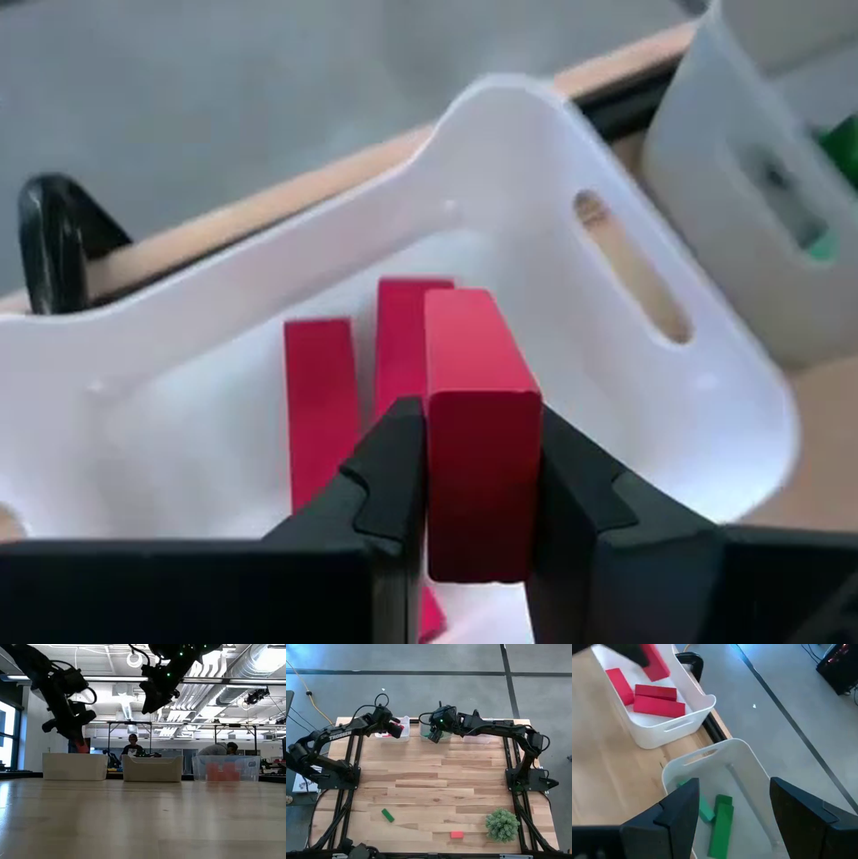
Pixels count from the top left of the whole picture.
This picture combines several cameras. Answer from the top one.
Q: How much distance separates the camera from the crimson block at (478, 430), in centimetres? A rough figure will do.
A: Around 8 cm
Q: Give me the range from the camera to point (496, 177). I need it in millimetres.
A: Around 215 mm
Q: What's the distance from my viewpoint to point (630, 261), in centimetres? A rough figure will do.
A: Around 25 cm
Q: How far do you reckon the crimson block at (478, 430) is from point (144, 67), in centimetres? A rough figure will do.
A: Around 132 cm
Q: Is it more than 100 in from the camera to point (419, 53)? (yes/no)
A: No
